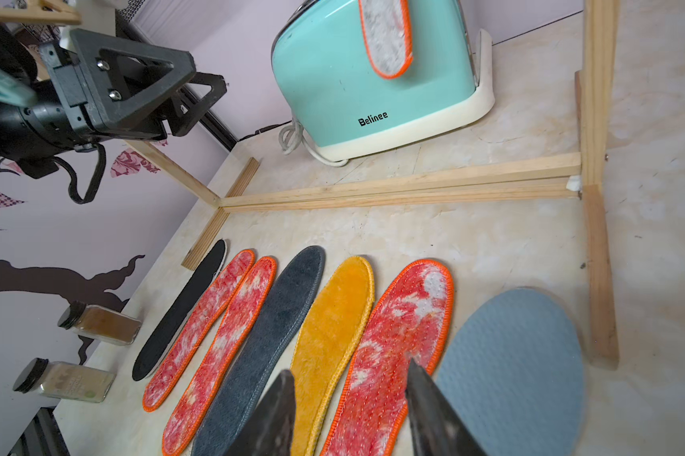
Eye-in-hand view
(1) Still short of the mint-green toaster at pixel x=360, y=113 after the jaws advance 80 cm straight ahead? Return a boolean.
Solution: False
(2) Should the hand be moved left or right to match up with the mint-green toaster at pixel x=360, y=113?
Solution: Right
